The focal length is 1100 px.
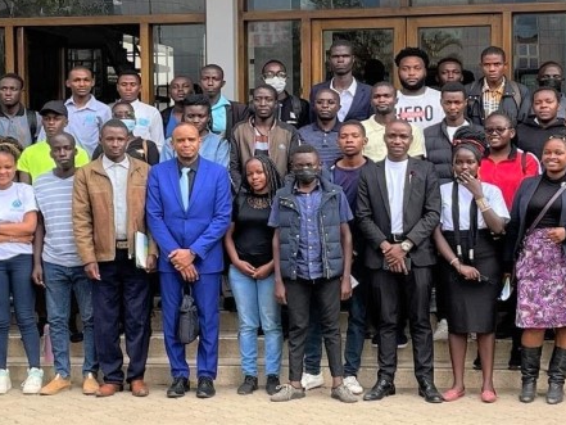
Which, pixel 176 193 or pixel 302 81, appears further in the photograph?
pixel 302 81

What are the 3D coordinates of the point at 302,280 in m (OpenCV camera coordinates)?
(0.13, 0.48, 7.70)

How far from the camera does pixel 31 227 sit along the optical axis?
798 cm

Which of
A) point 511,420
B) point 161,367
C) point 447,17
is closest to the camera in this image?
point 511,420

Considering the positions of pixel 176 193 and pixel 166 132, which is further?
pixel 166 132

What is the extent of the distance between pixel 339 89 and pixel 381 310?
2.34 meters

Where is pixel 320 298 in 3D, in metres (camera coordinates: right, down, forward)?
(0.26, 0.61, 7.76)

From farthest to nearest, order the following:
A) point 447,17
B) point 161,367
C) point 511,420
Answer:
point 447,17
point 161,367
point 511,420

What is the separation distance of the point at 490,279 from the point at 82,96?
13.0 ft

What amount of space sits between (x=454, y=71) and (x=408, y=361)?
2.64 metres

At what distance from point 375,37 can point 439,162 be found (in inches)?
133

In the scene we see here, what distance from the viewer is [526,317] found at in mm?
7448

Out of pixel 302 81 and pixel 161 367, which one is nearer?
pixel 161 367

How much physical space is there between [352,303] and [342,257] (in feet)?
1.49

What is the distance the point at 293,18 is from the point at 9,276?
4.51 m

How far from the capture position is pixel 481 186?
24.8 feet

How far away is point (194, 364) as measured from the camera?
8.54 metres

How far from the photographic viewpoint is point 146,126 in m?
9.32

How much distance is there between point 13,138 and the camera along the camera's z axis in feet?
29.1

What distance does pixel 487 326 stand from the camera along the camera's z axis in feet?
24.9

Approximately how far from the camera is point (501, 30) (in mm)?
10814

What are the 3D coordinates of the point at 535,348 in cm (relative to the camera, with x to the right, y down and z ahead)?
(175, 94, 761)

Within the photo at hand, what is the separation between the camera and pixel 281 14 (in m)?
11.2
